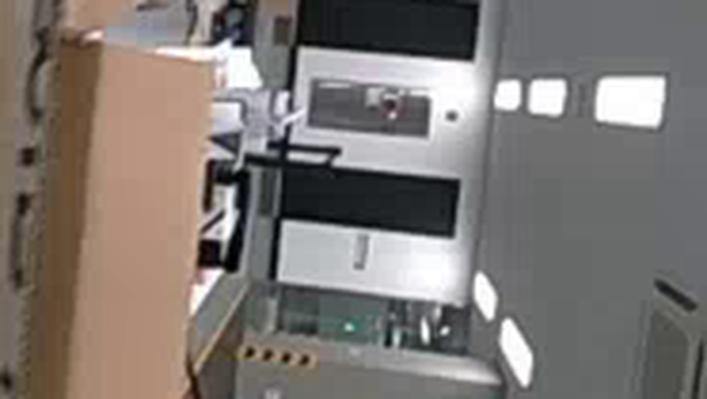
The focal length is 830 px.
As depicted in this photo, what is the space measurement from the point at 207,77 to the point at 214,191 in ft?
3.739

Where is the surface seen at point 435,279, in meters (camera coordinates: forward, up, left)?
(9.785, -0.903, -0.898)

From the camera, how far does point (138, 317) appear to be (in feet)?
1.332

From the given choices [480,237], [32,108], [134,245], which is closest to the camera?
[32,108]

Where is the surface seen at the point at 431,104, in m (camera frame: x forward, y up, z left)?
(9.641, 1.112, -0.862)

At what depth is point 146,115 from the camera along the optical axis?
1.277 feet

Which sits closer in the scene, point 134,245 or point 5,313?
point 5,313

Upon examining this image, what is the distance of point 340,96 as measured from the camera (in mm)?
9651

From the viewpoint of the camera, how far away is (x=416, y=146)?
967.7 centimetres

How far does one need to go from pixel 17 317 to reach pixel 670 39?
5227 mm

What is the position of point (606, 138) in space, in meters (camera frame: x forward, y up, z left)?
(5.960, 0.436, -1.722)

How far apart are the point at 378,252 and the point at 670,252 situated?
17.381 ft

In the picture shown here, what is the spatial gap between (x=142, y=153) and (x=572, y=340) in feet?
20.547

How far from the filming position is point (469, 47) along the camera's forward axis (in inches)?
377.54

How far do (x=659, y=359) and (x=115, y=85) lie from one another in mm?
4645

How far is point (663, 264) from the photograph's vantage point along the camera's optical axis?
4.740 meters

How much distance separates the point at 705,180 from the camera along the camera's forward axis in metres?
4.328

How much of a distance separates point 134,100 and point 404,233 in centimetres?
939.7

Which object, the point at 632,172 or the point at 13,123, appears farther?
the point at 632,172

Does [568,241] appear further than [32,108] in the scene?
Yes

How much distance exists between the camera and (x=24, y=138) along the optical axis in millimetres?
184

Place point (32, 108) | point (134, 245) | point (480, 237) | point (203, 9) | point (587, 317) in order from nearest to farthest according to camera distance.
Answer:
point (32, 108)
point (134, 245)
point (203, 9)
point (587, 317)
point (480, 237)

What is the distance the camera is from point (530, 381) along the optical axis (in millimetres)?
7541
